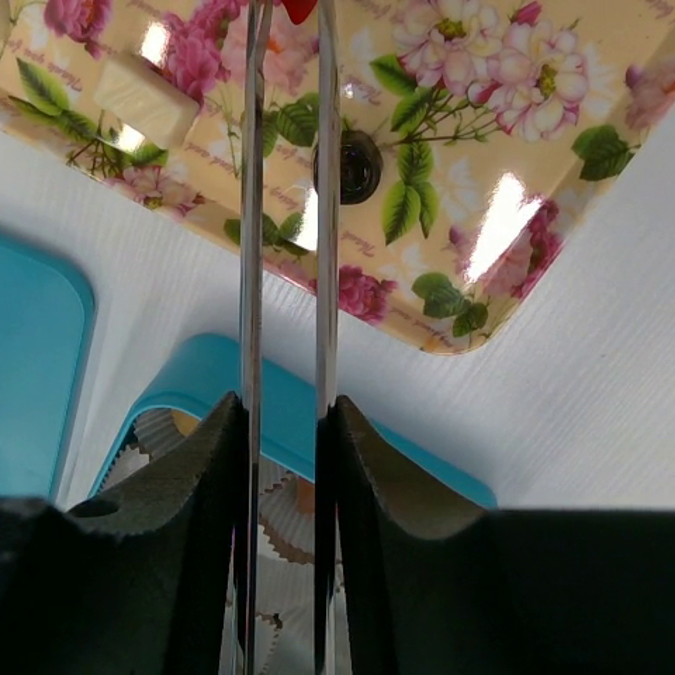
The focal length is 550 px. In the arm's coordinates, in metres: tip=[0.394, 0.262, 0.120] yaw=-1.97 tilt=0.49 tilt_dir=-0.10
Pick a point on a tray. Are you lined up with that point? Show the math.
Tray: at (502, 111)
Spot straight below the gripper: (327, 288)
Offset right in the picture ≈ 0.063 m
Offset up in the picture ≈ 0.073 m
Picture right, in the arm's axes = (cos(yaw), sin(yaw)) = (cos(-1.97), sin(-1.97)) = (-0.389, -0.921)
Picture up, in the arm's axes = (-sin(yaw), cos(yaw)) = (0.921, -0.389)
Move = offset right · picture right + offset up · picture up = 0.063 · (-0.389, -0.921) + 0.073 · (0.921, -0.389) = (0.043, -0.086) m
Goal = tip + move = (0.394, 0.262) + (0.043, -0.086) = (0.437, 0.176) m
Length of the move = √(0.043² + (-0.086)²) = 0.096 m
Lined up (within 0.02 m)? 0.096 ≥ 0.02, so no
